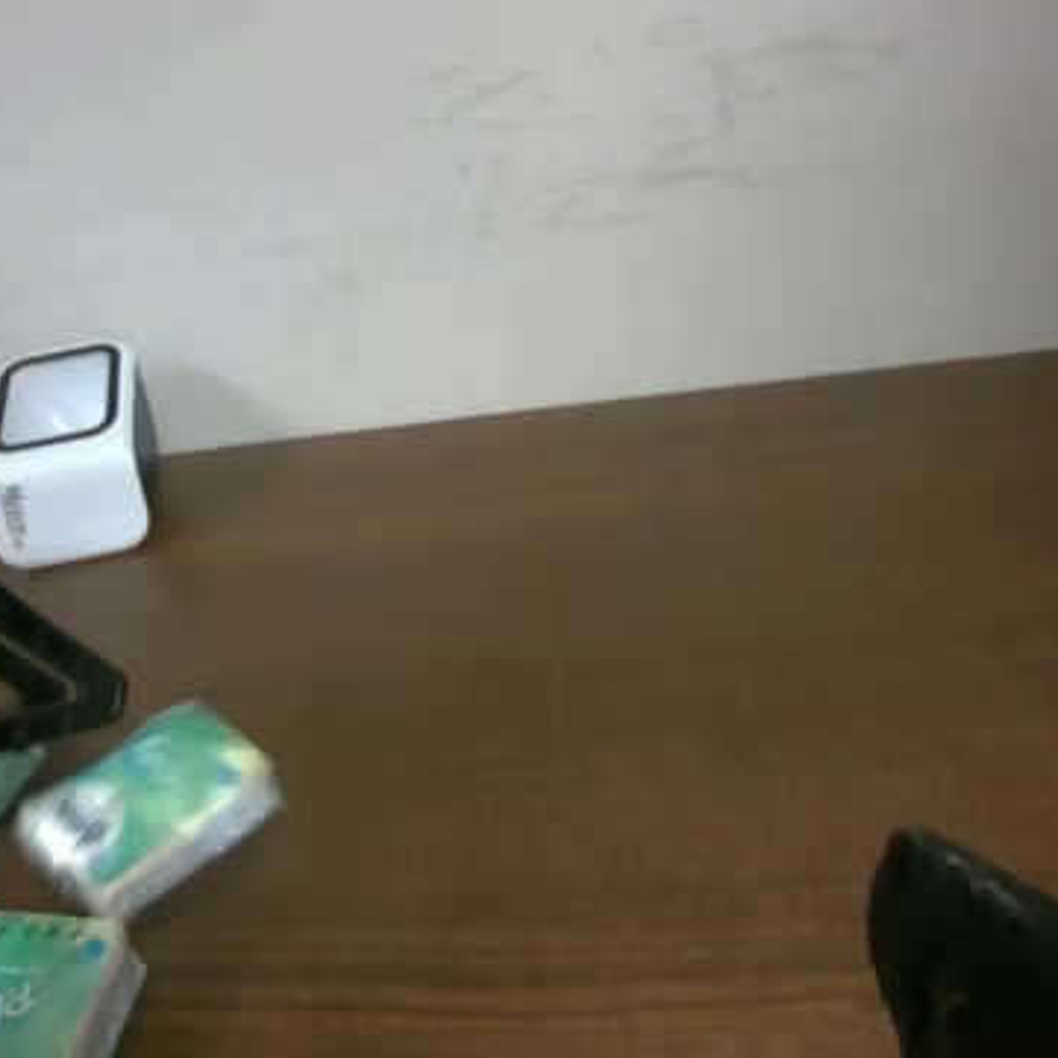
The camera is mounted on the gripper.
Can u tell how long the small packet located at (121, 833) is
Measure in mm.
73mm
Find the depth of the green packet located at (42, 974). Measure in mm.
265mm
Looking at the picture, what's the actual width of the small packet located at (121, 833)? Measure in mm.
49mm
